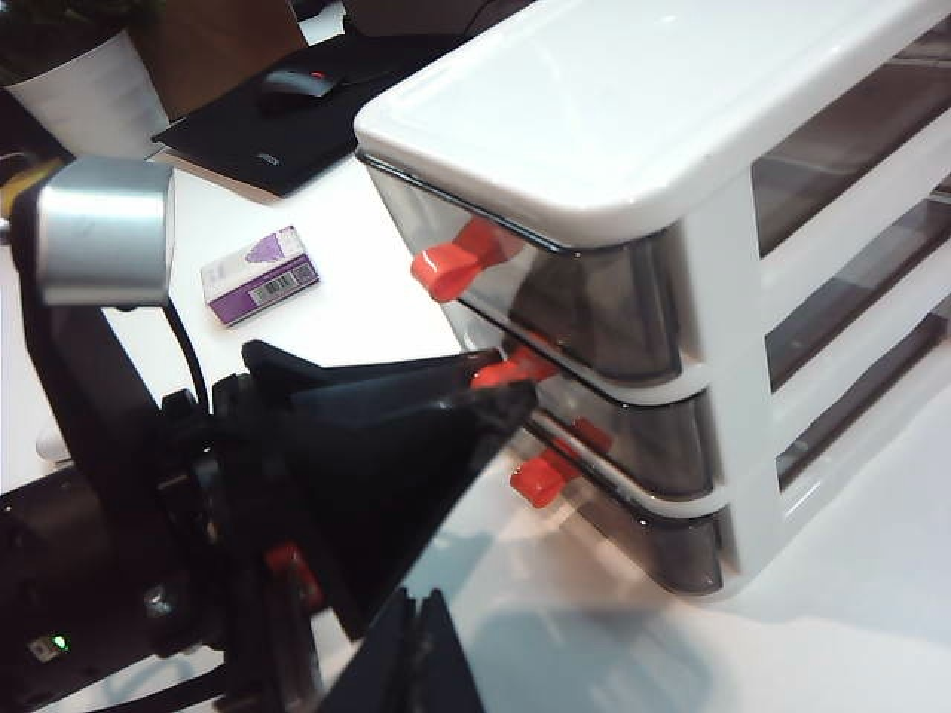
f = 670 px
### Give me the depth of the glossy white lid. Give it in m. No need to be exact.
Roughly 0.17 meters.

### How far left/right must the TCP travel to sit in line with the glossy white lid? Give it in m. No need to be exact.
My estimate is 0.03 meters right.

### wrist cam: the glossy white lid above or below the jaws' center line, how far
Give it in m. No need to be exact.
Moving 0.04 meters up aligns it.

